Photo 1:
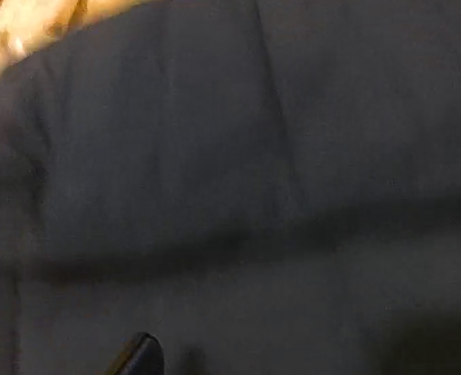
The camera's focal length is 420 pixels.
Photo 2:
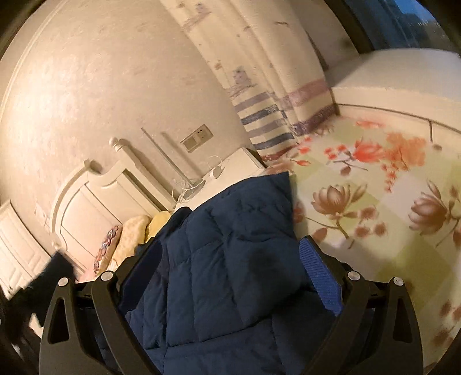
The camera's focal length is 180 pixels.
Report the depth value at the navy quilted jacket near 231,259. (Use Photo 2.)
7 inches or so.
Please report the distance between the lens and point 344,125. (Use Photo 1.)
Around 6 inches.
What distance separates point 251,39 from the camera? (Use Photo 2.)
Estimated at 9 inches.
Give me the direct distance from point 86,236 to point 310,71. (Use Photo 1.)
Straight line: 4 inches.
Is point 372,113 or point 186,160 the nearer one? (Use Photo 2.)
Point 372,113 is the nearer one.
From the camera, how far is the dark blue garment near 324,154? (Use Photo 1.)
About 6 inches.
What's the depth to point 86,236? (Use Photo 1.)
Depth: 6 inches.
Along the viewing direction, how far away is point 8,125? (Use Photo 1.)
Approximately 7 inches.
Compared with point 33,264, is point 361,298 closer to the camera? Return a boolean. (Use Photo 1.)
true
